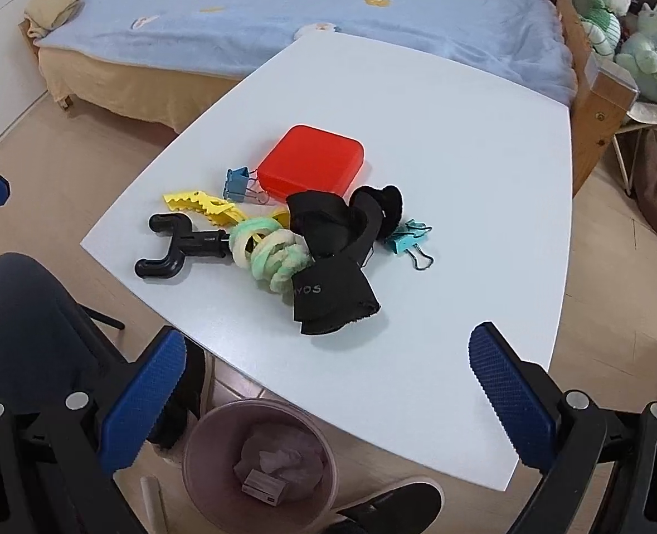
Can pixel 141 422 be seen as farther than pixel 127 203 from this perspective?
No

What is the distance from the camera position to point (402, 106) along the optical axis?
0.288 m

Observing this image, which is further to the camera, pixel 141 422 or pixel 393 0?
pixel 393 0

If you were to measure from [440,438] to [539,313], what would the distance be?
10.1 cm

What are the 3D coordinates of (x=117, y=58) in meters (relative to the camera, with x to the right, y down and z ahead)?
(-0.537, -0.510, 0.623)

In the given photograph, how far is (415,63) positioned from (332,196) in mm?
246

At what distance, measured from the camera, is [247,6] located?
582mm

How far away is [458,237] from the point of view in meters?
0.220

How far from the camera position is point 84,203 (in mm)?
886

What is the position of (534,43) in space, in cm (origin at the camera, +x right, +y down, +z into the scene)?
(37.2, -38.6, 43.2)

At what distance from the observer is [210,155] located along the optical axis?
0.266 metres

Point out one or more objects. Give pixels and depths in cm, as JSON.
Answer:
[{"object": "pink bin", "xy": [214, 435], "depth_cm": 45.5}, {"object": "small cardboard box", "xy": [264, 488], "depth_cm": 48.9}, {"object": "yellow toothed clip", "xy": [200, 206], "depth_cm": 23.3}, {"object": "blue binder clip", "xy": [239, 184], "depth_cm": 22.8}, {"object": "teal binder clip", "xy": [406, 239], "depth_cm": 21.1}, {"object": "red square case", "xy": [311, 161], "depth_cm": 23.0}]

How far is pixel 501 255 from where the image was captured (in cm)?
21.3

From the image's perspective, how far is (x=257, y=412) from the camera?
1.584ft

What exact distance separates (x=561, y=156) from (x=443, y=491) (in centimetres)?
58.8

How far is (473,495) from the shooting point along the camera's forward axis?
51.4 cm

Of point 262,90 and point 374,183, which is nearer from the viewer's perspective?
point 374,183

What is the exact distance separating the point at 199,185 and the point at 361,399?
196mm
